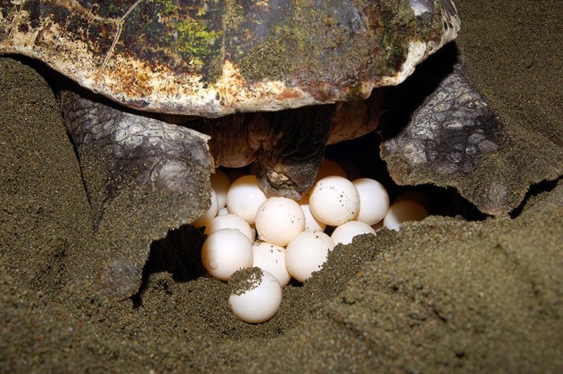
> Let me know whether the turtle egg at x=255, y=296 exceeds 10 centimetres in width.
no
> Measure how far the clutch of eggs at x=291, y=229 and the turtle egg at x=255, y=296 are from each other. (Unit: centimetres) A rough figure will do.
Estimated: 7 centimetres.
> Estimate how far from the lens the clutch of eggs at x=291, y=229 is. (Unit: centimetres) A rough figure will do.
Close to 60 centimetres.
